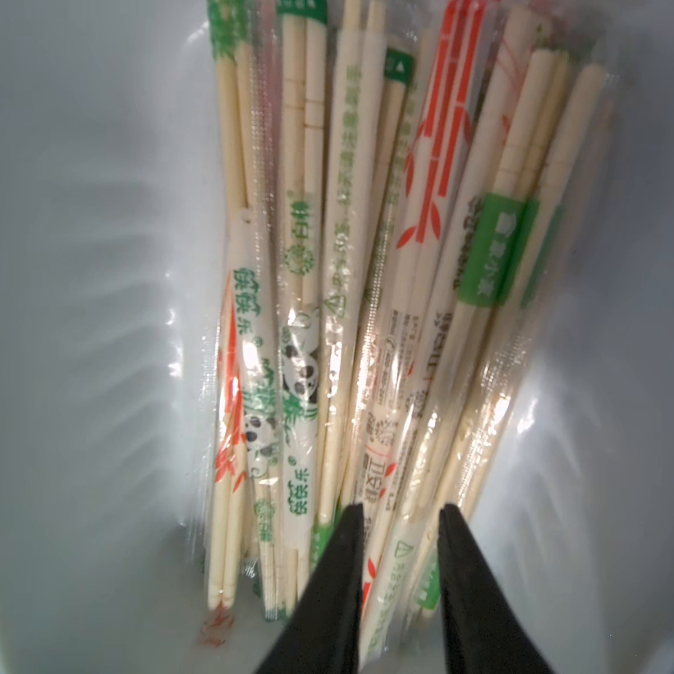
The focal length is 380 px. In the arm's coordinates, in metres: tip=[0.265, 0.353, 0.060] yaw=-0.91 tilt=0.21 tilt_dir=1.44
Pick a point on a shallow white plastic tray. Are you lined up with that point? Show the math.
Shallow white plastic tray: pixel (38, 212)
Going straight down, the gripper lands at: (410, 440)
Gap right in the image ≈ -0.092 m
Gap up in the image ≈ 0.073 m
Image right, in the arm's axes = (cos(yaw), sin(yaw)) = (cos(-0.91), sin(-0.91)) = (0.614, -0.790)
Image up, in the arm's axes = (-sin(yaw), cos(yaw)) = (0.790, 0.614)
Move = gap right × image right + gap up × image up = -0.092 × (0.614, -0.790) + 0.073 × (0.790, 0.614) = (0.001, 0.118) m
Goal = tip + move = (0.265, 0.353) + (0.001, 0.118) = (0.266, 0.471) m
Length of the move = √(0.001² + 0.118²) = 0.118 m
Lined up (within 0.02 m)? 0.118 ≥ 0.02, so no
